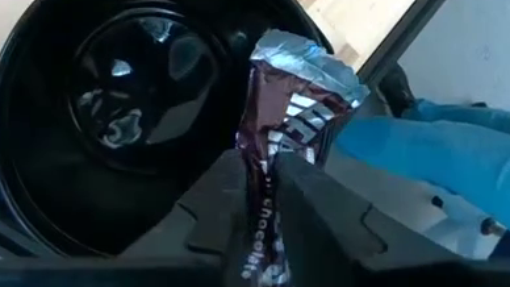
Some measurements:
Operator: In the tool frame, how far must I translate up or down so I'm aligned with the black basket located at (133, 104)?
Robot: 3.9 centimeters down
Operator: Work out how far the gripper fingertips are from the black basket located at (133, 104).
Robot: approx. 16.4 centimeters
